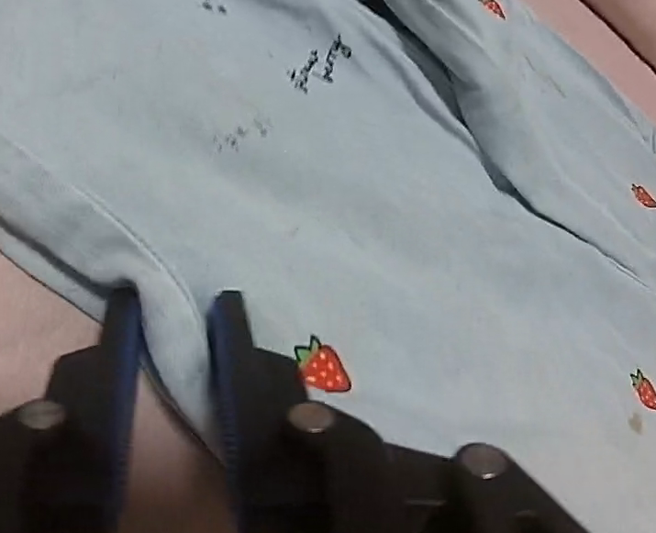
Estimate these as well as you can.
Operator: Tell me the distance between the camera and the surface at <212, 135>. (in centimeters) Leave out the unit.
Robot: 14.6
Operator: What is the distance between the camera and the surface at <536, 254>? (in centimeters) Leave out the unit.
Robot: 20.0
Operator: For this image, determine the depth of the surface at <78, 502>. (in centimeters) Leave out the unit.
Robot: 6.4
